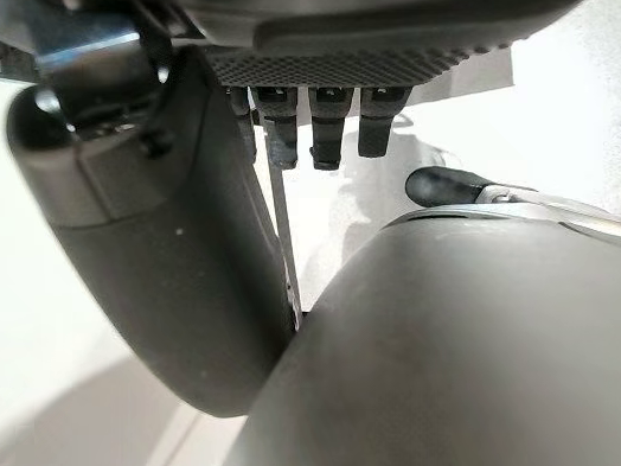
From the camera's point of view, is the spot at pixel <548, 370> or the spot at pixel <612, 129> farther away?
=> the spot at pixel <612, 129>
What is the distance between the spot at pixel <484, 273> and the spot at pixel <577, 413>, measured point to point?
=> 1.8 inches
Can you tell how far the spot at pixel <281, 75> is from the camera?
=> 3.1 inches
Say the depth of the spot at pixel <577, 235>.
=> 5.6 inches
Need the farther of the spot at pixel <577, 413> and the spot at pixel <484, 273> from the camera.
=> the spot at pixel <484, 273>
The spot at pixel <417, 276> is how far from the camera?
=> 4.0 inches
